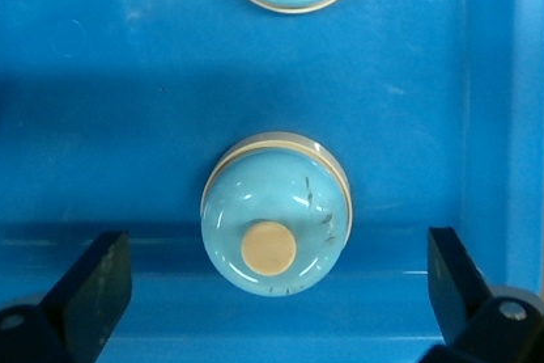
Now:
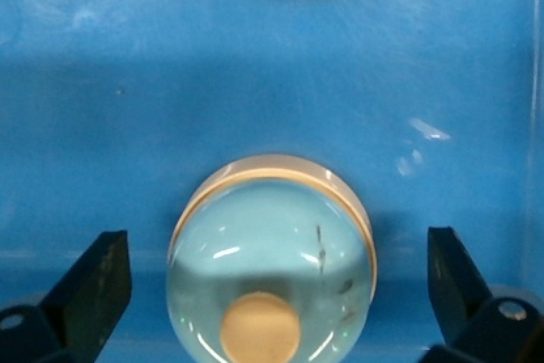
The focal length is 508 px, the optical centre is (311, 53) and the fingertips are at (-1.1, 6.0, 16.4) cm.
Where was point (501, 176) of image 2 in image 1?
[442, 143]
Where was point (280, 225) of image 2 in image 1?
[280, 178]
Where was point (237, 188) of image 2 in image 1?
[248, 155]
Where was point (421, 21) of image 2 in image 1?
[381, 31]
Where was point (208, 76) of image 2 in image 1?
[225, 76]
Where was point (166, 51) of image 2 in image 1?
[194, 58]
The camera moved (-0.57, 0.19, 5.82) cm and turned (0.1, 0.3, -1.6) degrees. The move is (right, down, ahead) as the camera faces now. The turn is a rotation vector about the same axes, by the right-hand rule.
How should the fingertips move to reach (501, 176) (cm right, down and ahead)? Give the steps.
Same point in image 1: (442, 143)
Lens distortion: small
With the camera's turn undone = (442, 143) rotated by (-0.1, -0.3, 1.6) degrees = (437, 147)
Parallax in x = 437 - 501 = -64 px
Pixels from centre = 437 - 311 = 126 px
Depth = (focal length · move right - pixels from centre · move ahead) / parallax = (508 · (-0.57) - 126 · 5.82) / (-64) = (-289.56 - 733.32) / (-64) = -1022.88 / (-64) = 16.0 cm
Right of the camera = (x - centre x) · depth / focal length = (501 - 311) · 16.0 / 508 = 6.0 cm
Down from the camera = (y - centre y) · depth / focal length = (176 - 53) · 16.0 / 508 = 3.9 cm
From the fingertips = (right, down, depth) - fingertips = (6.0, 3.9, 16.0) - (-1.1, 6.0, 16.4) = (7.1, -2.1, -0.4) cm
Is that point where the fingertips would close? no
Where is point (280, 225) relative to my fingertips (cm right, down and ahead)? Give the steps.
Same point in image 1: (280, 178)
Lens distortion: small
With the camera's turn undone = (280, 178) rotated by (-0.1, -0.3, 1.6) degrees = (274, 178)
Parallax in y = 178 - 225 = -47 px
Pixels from centre = 178 - 53 = 125 px
Depth = (focal length · move down - pixels from centre · move ahead) / parallax = (508 · 0.19 - 125 · 5.82) / (-47) = (96.52 - 727.5) / (-47) = -630.98 / (-47) = 13.4 cm
Right of the camera = (x - centre x) · depth / focal length = (280 - 311) · 13.4 / 508 = -0.8 cm
Down from the camera = (y - centre y) · depth / focal length = (225 - 53) · 13.4 / 508 = 4.5 cm
From the fingertips = (right, down, depth) - fingertips = (-0.8, 4.5, 13.4) - (-1.1, 6.0, 16.4) = (0.3, -1.5, -3.0) cm
Is that point where the fingertips would close? maybe
